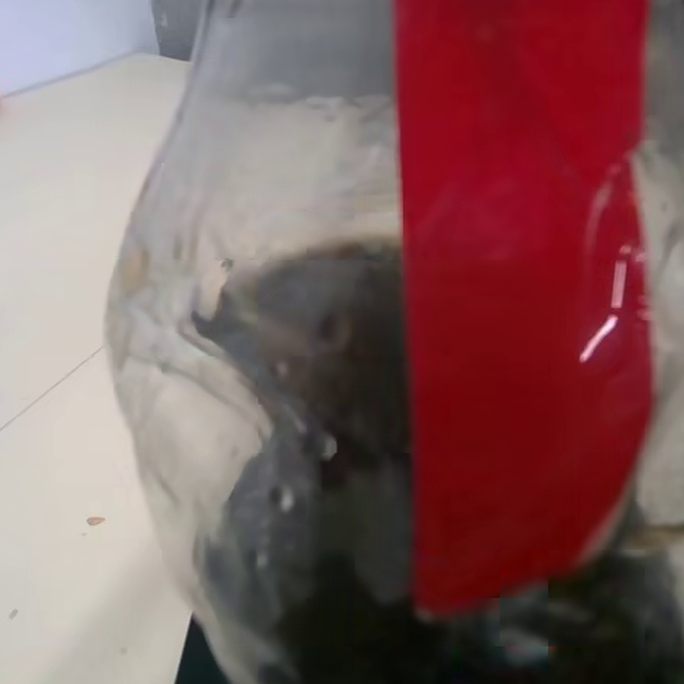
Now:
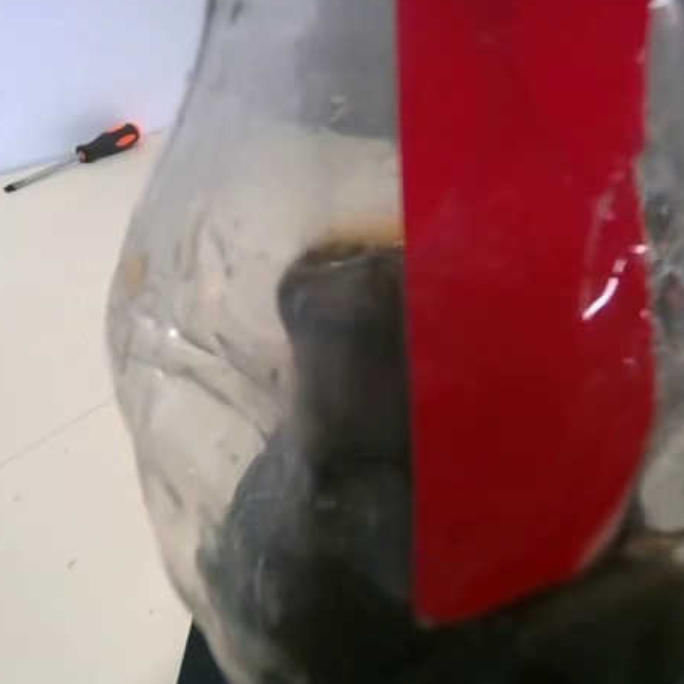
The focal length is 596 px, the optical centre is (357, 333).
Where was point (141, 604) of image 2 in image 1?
[89, 636]
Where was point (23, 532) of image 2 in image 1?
out of view
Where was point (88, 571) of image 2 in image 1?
[18, 610]
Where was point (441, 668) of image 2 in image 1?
on the gripper
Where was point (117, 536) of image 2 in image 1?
[46, 563]
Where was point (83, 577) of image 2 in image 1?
[14, 618]
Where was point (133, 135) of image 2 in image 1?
out of view
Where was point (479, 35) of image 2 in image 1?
on the gripper
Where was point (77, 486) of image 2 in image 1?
out of view
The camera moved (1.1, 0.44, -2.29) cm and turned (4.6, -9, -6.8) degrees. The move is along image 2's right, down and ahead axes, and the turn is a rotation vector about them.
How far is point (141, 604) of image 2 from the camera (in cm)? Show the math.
In image 1: (89, 636)
Lens distortion: too large to triangulate
Estimated depth ≈ 22.0 cm
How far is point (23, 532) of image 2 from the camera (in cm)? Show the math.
In image 1: out of view, so can't triangulate
Estimated depth ≈ 24.4 cm
